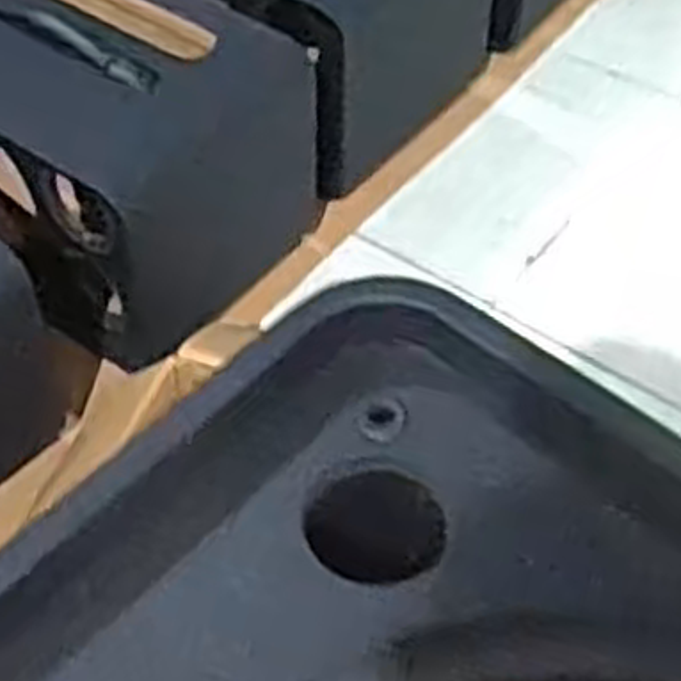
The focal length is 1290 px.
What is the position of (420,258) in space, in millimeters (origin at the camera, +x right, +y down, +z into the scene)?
(81, -85, 1361)

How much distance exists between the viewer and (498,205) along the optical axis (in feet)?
4.680

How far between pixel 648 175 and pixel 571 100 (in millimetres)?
134

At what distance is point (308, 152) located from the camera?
123.0cm

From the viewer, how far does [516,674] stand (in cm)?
32.2

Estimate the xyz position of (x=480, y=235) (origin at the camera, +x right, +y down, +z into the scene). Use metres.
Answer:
(0.146, -0.111, 1.394)

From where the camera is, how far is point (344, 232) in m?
1.392

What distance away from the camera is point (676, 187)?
145.3cm

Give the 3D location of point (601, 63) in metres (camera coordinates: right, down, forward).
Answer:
(0.300, -0.323, 1.549)

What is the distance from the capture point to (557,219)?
56.54 inches

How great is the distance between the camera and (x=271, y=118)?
4.001ft

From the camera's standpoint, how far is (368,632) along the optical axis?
0.317 metres

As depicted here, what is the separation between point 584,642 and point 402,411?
2.91 inches

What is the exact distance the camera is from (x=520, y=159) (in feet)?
4.846

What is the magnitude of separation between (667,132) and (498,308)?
31.4 centimetres
